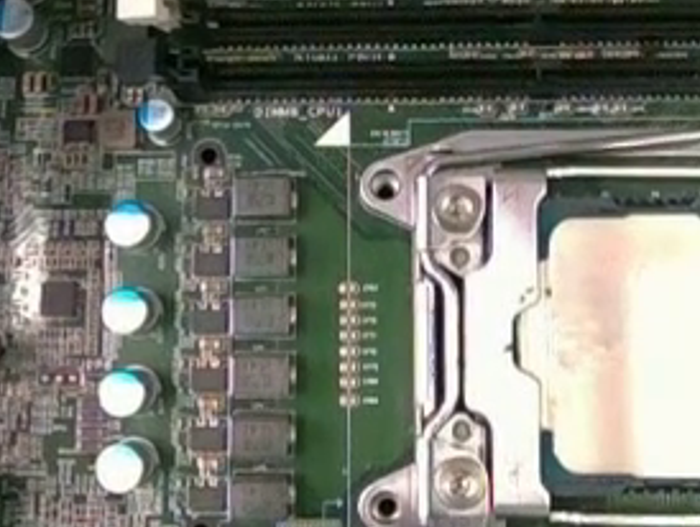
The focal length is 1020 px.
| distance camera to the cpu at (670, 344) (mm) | 170 |
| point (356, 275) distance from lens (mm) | 182 |
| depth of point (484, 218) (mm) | 177 |
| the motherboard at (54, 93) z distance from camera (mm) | 188 |
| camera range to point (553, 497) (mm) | 174 |
